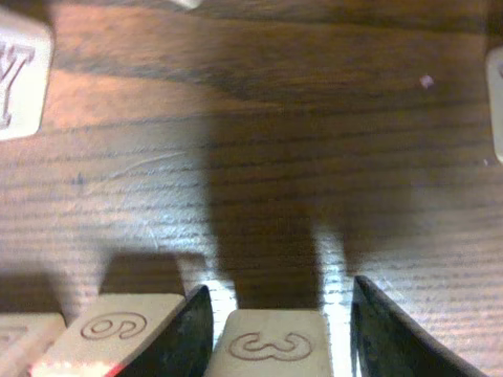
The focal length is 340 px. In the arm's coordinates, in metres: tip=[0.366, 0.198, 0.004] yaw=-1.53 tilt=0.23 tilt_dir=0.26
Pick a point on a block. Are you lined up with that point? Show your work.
Block: pixel (272, 344)
Spot straight below the gripper: (272, 311)
Error right in the picture ≈ 0.001 m
Error up in the picture ≈ -0.003 m
Picture right, in the arm's axes = (cos(yaw), sin(yaw)) = (cos(-1.53), sin(-1.53)) = (0.041, -0.999)
Picture up, in the arm's axes = (-sin(yaw), cos(yaw)) = (0.999, 0.041)
Move = error right × picture right + error up × picture up = 0.001 × (0.041, -0.999) + (-0.003) × (0.999, 0.041) = (-0.003, -0.001) m
Target = tip + move = (0.366, 0.198) + (-0.003, -0.001) = (0.363, 0.197) m
Distance to move = √((-0.003)² + (-0.001)²) = 0.003 m
Lined up (within 0.02 m)? 0.003 < 0.02, so yes
